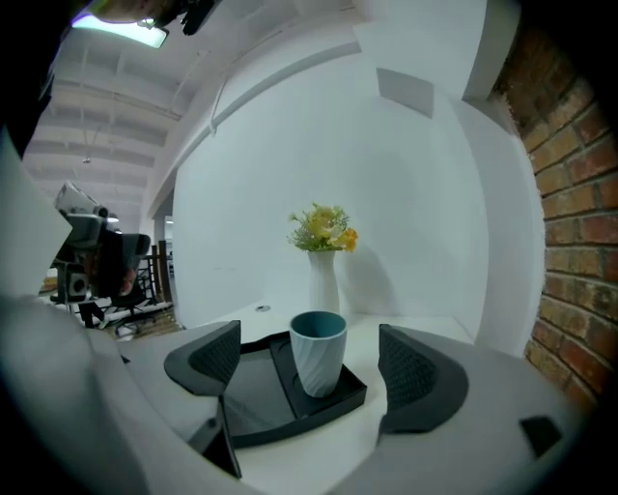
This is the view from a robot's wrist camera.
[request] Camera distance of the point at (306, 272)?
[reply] Close to 22.9 in.
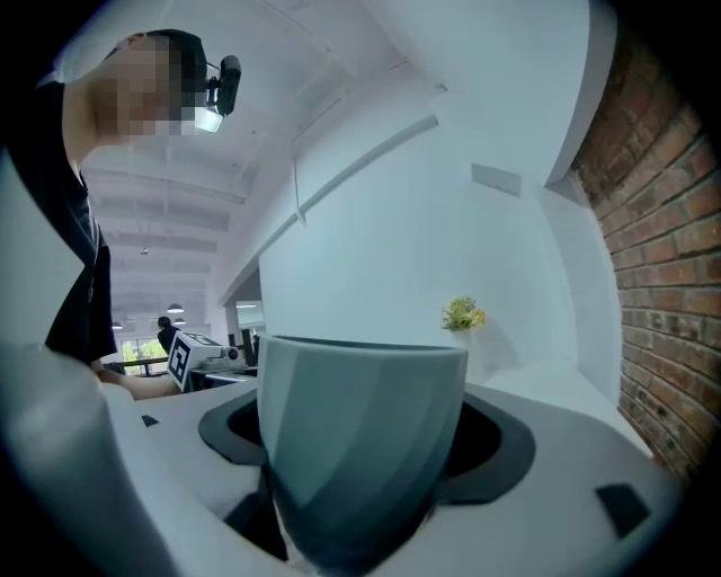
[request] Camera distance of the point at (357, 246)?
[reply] Close to 41.5 in.
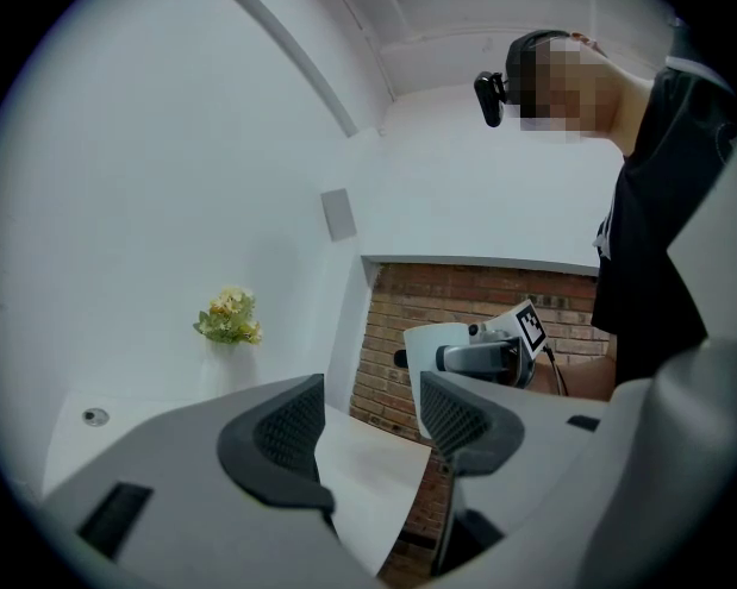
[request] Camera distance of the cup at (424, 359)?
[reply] Close to 6.7 in.
